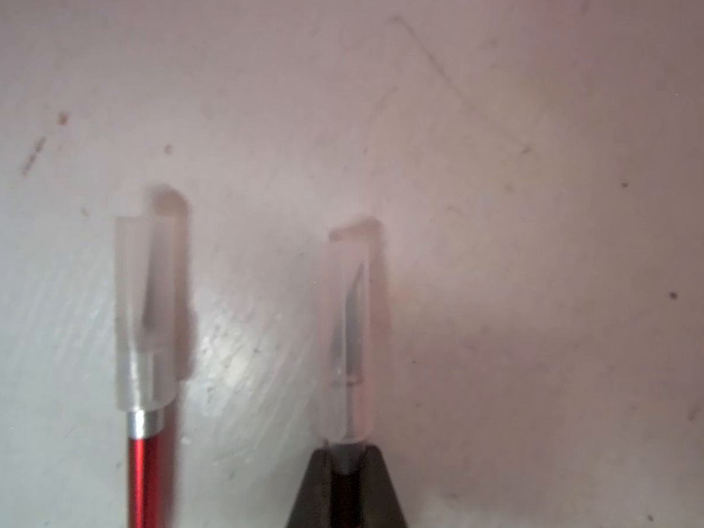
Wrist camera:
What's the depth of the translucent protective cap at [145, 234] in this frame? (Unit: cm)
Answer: roughly 9.1 centimeters
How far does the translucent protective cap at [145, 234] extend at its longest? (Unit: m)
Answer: roughly 0.044 meters
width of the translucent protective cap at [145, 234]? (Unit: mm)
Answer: roughly 14 millimeters
